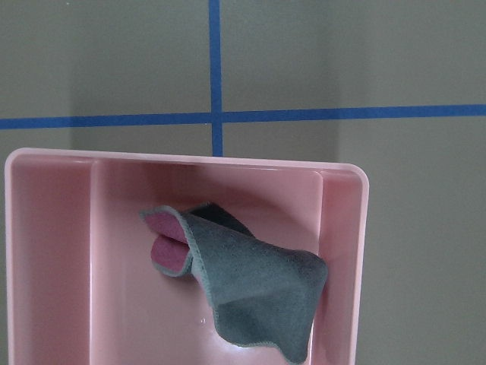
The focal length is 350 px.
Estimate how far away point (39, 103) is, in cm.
33.8
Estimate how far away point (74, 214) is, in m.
0.32
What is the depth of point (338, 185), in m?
0.29
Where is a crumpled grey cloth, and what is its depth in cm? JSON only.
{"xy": [251, 289], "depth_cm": 27.7}
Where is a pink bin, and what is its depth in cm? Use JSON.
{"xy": [45, 250], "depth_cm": 27.9}
